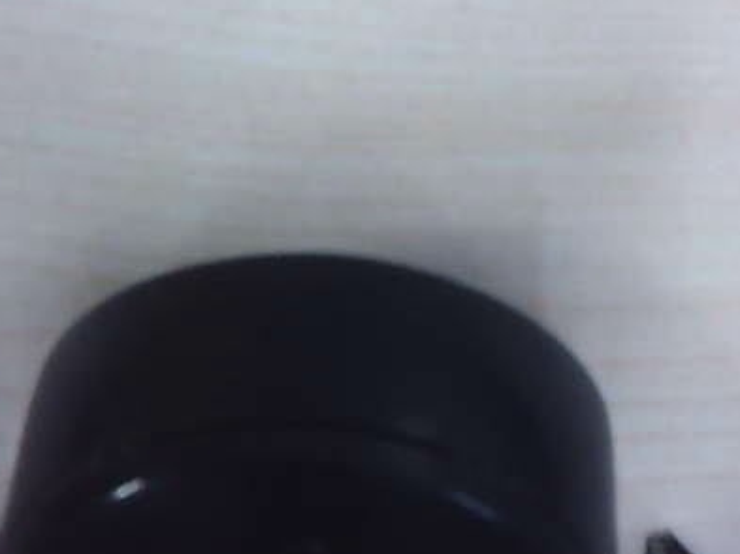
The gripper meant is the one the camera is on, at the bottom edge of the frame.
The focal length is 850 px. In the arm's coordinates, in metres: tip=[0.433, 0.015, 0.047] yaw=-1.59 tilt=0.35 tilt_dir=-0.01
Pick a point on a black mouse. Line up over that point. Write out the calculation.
Black mouse: at (317, 464)
Spot straight below the gripper: (331, 502)
Error right in the image: about 0.003 m
Error up in the image: about 0.022 m
Image right, in the arm's axes = (cos(yaw), sin(yaw)) = (cos(-1.59), sin(-1.59)) = (-0.019, -1.000)
Image up, in the arm's axes = (-sin(yaw), cos(yaw)) = (1.000, -0.019)
Move = error right * image right + error up * image up = 0.003 * (-0.019, -1.000) + 0.022 * (1.000, -0.019) = (0.022, -0.003) m
Target = tip + move = (0.433, 0.015) + (0.022, -0.003) = (0.455, 0.012) m
Length of the move = sqrt(0.022^2 + (-0.003)^2) = 0.022 m
Already lined up (within 0.02 m)? 0.022 >= 0.02, so no
